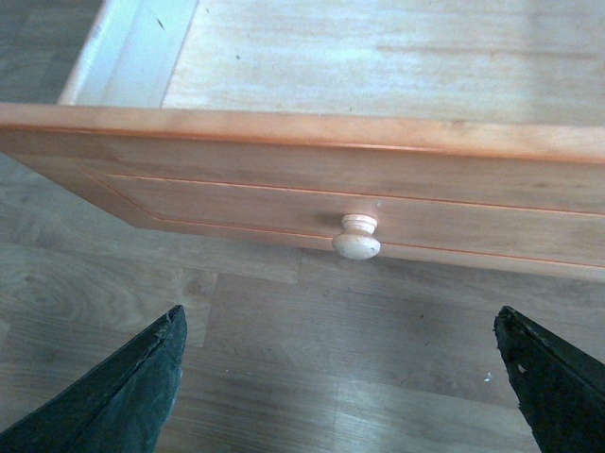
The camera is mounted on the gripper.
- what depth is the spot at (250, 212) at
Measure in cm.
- ~20.9 cm
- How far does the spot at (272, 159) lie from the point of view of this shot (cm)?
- ~14.6 cm
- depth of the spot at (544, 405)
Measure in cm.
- ~8.1 cm
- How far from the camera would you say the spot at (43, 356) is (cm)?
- ~54.9 cm
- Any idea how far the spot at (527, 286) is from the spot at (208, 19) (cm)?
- ~46.1 cm
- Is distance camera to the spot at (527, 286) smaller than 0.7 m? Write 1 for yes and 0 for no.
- 1
